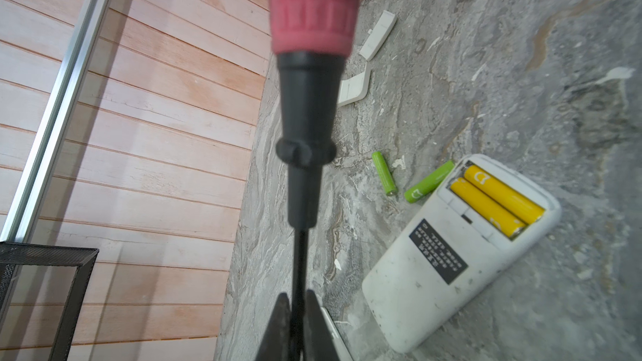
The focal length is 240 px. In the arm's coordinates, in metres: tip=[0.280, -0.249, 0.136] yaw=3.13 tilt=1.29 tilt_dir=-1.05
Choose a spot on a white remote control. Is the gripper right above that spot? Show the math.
White remote control: at (441, 280)
Where the gripper would land: (450, 305)
Offset right in the picture ≈ 0.000 m
Offset up in the picture ≈ 0.013 m
Picture right, in the arm's axes = (cos(yaw), sin(yaw)) = (cos(3.13), sin(3.13)) = (-1.000, 0.012)
Picture up, in the arm's axes = (-sin(yaw), cos(yaw)) = (-0.012, -1.000)
Move = offset right × picture right + offset up × picture up = 0.000 × (-1.000, 0.012) + 0.013 × (-0.012, -1.000) = (0.000, -0.013) m
Target = tip + move = (0.280, -0.249) + (0.000, -0.013) = (0.280, -0.262) m
Distance to move = √(0.000² + (-0.013)²) = 0.013 m
Lined up (within 0.02 m)? 0.013 < 0.02, so yes
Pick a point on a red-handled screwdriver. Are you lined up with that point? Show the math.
Red-handled screwdriver: at (308, 16)
Where the gripper would land: (450, 305)
Offset right in the picture ≈ 0.071 m, ignoring height (the point only appears left of the landing spot because of the viewpoint)
Offset up in the picture ≈ 0.046 m
Picture right, in the arm's axes = (cos(yaw), sin(yaw)) = (cos(3.13), sin(3.13)) = (-1.000, 0.012)
Picture up, in the arm's axes = (-sin(yaw), cos(yaw)) = (-0.012, -1.000)
Move = offset right × picture right + offset up × picture up = 0.071 × (-1.000, 0.012) + 0.046 × (-0.012, -1.000) = (-0.072, -0.045) m
Target = tip + move = (0.280, -0.249) + (-0.072, -0.045) = (0.208, -0.294) m
Distance to move = √((-0.072)² + (-0.045)²) = 0.085 m
Lined up (within 0.02 m)? 0.085 ≥ 0.02, so no
